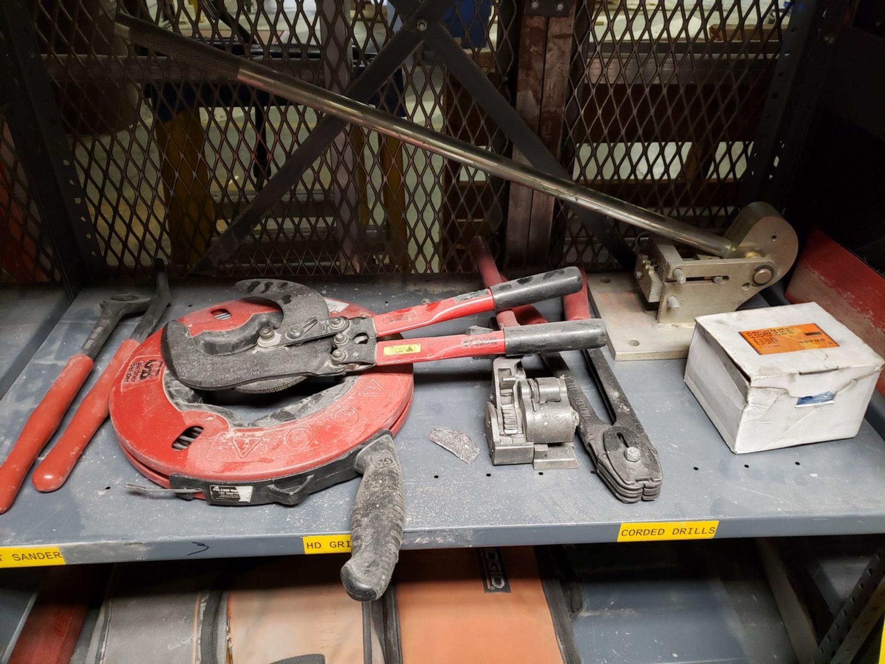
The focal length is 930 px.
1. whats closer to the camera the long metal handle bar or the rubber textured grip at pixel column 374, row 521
the rubber textured grip
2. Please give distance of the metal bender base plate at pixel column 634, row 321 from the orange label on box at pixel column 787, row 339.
193 mm
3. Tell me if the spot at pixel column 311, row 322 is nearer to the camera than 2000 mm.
yes
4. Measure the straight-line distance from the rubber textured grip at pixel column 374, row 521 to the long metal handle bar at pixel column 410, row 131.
393 mm
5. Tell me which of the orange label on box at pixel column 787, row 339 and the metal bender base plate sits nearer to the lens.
the orange label on box
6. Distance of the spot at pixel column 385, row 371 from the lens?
891 mm
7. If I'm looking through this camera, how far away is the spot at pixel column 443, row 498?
824 mm
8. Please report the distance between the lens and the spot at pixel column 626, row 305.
1040 mm
